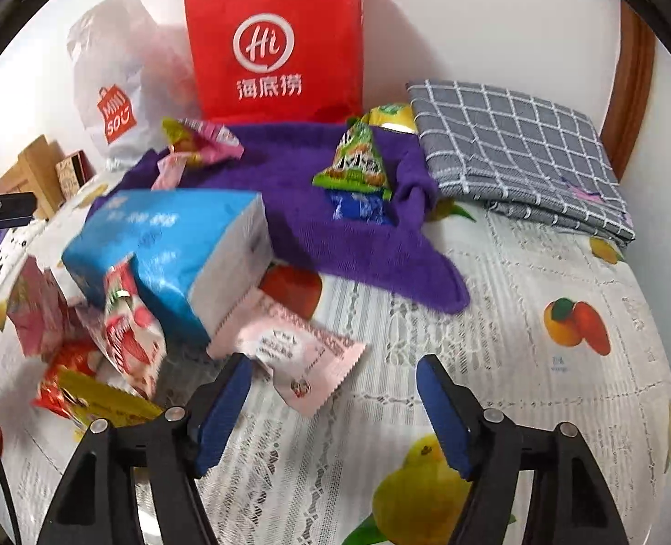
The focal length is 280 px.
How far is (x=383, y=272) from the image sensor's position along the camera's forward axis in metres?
0.180

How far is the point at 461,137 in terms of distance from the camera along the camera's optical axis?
275mm

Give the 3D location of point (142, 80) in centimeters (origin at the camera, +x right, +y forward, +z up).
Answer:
(-27.5, 26.3, 28.1)

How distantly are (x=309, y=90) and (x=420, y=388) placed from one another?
345 millimetres

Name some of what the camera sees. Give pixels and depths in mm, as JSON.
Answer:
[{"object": "small blue packet", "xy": [358, 206], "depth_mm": 211}, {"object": "green packet", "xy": [357, 164], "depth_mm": 247}, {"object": "blue box", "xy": [167, 248], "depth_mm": 130}, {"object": "pink packet", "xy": [291, 349], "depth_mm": 137}, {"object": "purple towel", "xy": [291, 188], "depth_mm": 270}]

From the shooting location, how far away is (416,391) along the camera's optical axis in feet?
0.451

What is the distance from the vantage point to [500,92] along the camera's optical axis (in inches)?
11.90

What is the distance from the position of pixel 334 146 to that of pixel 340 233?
0.199 metres

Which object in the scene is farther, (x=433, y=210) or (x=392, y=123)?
(x=392, y=123)

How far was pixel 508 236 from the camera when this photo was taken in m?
0.227

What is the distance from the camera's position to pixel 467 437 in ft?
0.205

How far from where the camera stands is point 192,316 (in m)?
0.125

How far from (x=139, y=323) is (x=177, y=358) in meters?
0.052

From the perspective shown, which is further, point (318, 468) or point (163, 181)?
point (163, 181)

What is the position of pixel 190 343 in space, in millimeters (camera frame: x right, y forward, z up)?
(-88, 151, -42)

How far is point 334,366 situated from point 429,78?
16.93 inches

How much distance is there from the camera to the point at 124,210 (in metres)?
0.160

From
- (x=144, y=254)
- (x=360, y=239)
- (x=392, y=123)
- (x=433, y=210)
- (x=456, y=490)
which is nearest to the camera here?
(x=456, y=490)
